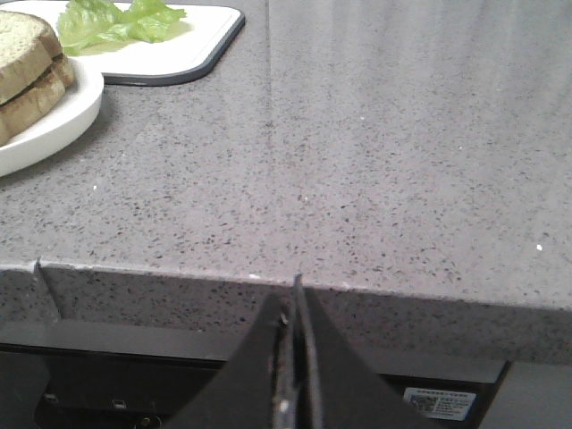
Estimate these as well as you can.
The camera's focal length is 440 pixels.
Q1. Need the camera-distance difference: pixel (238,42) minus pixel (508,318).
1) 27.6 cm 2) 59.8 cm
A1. 1) 27.6 cm

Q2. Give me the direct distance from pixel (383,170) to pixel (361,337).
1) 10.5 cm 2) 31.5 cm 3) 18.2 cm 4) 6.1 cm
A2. 1) 10.5 cm

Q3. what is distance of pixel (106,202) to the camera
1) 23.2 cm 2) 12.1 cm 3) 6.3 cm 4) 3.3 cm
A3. 1) 23.2 cm

